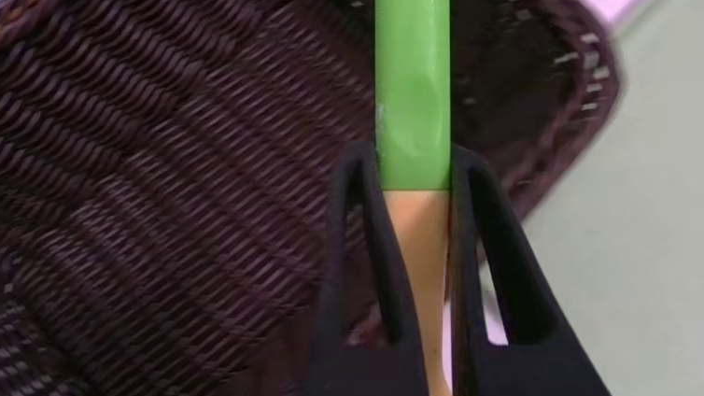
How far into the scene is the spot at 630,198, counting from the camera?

294 mm

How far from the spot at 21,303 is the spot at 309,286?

151 mm

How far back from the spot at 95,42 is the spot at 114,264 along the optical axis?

49 mm

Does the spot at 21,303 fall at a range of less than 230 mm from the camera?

no

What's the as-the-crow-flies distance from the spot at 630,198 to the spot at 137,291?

252 mm

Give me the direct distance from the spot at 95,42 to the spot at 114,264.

114 mm

